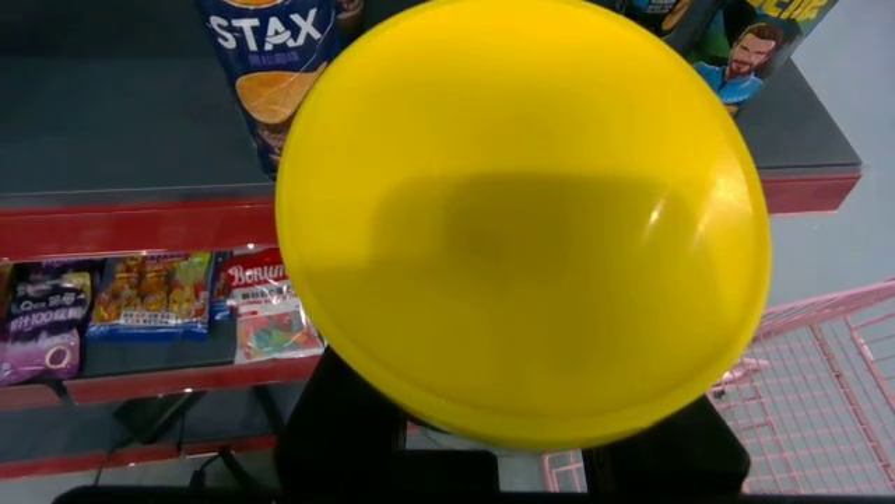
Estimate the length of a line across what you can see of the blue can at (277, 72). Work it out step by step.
True size ~ 6.1 cm
Endpoints: (234, 90), (339, 47)
Size in the image = sqrt((339 - 234)**2 + (90 - 47)**2) = 113 px
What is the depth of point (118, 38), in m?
0.392
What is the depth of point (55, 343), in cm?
66.2
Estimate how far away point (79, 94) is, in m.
0.361
